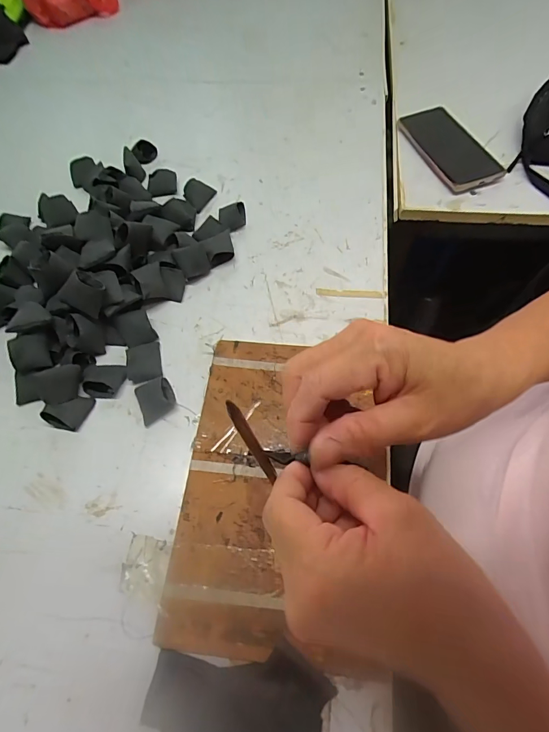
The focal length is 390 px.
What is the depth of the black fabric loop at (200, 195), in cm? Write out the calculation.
Edges: (185, 183), (208, 203)
True size ~ 4.1 cm
Size in the image = sqrt((208 - 185)**2 + (203 - 183)**2) = 30 px
Depth = focal length * true size / size in the image = 390 * 4.1 / 30 = 53.3 cm
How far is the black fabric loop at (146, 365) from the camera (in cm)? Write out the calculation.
Edges: (143, 344), (143, 382)
True size ~ 4.1 cm
Size in the image = 382 - 344 = 38 px
Depth = focal length * true size / size in the image = 390 * 4.1 / 38 = 42.1 cm
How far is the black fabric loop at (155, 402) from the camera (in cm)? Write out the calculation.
Edges: (148, 381), (162, 418)
True size ~ 4.1 cm
Size in the image = sqrt((162 - 148)**2 + (418 - 381)**2) = 40 px
Depth = focal length * true size / size in the image = 390 * 4.1 / 40 = 40.0 cm
